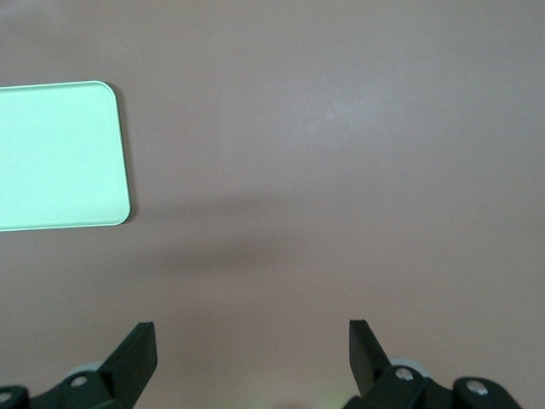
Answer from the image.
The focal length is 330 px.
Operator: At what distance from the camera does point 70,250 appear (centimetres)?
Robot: 64.9
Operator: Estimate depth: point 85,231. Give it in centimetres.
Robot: 64.1
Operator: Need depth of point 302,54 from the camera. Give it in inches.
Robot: 22.7
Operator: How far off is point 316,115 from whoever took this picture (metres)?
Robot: 0.592
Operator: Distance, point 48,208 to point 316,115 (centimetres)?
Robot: 54.0
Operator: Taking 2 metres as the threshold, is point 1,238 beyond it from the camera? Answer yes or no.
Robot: no
